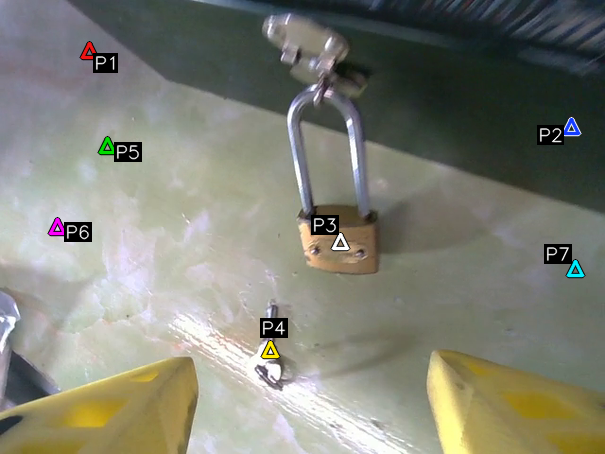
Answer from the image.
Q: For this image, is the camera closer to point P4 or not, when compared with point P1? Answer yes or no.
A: yes
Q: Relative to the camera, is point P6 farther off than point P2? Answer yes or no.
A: yes
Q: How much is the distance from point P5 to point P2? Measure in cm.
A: about 20.9 cm
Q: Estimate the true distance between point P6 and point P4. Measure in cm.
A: about 14.3 cm
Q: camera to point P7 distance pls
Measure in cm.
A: about 13.3 cm
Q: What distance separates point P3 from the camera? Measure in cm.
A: about 13.7 cm
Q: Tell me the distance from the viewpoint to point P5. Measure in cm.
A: about 20.3 cm
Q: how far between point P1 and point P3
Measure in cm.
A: about 19.5 cm
